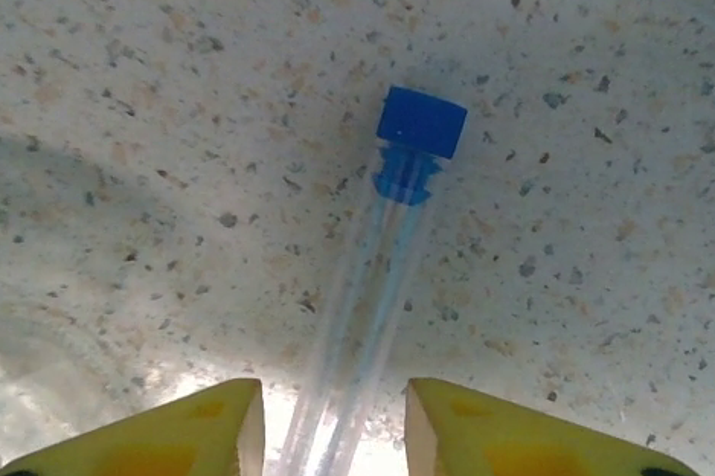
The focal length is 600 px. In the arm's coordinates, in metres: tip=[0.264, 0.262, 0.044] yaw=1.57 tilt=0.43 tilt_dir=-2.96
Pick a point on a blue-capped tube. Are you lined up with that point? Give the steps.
Blue-capped tube: at (366, 273)
Spot straight below the gripper: (346, 345)
Offset right in the picture ≈ 0.004 m
Offset up in the picture ≈ 0.016 m
Picture right, in the arm's axes = (cos(yaw), sin(yaw)) = (cos(1.57), sin(1.57)) = (0.001, 1.000)
Picture up, in the arm's axes = (-sin(yaw), cos(yaw)) = (-1.000, 0.001)
Move = offset right × picture right + offset up × picture up = 0.004 × (0.001, 1.000) + 0.016 × (-1.000, 0.001) = (-0.016, 0.004) m
Goal = tip + move = (0.264, 0.262) + (-0.016, 0.004) = (0.248, 0.266) m
Length of the move = √((-0.016)² + 0.004²) = 0.016 m
Lined up (within 0.02 m)? 0.016 < 0.02, so yes
